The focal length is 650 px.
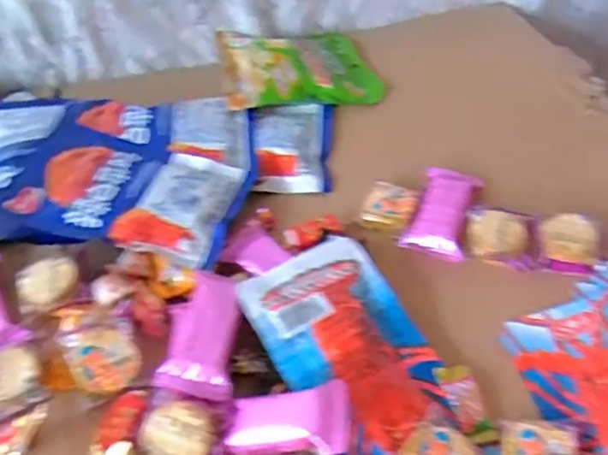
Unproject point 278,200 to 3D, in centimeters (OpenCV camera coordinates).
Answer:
(-2.2, -2.3, 55.5)

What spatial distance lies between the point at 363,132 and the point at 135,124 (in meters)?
0.205

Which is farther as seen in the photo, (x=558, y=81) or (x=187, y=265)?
(x=558, y=81)

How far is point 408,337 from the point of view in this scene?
0.443 meters

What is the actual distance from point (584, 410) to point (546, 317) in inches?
2.74

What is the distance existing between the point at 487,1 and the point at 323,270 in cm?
43.4

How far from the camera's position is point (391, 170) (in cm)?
57.7

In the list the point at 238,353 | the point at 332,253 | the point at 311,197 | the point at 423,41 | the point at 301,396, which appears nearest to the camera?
the point at 301,396

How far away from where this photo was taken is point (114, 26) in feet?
2.089

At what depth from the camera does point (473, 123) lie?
60.1cm

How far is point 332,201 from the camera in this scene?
559 millimetres

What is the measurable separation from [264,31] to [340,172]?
0.205 m

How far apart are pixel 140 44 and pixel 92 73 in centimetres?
6.5

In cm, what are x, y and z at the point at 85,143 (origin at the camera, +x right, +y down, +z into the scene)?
(-18.9, -7.3, 55.9)

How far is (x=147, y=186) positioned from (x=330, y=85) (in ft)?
0.691

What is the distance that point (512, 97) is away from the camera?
621 mm

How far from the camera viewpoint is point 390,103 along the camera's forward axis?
2.060 feet

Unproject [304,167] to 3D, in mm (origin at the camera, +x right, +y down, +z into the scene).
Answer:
(0, -53, 567)

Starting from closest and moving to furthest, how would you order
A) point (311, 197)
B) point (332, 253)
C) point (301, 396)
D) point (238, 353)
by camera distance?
point (301, 396), point (238, 353), point (332, 253), point (311, 197)

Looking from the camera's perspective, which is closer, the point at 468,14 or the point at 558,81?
the point at 558,81

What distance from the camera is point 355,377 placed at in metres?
0.412

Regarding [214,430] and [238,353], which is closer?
[214,430]

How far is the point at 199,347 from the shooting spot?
1.384ft
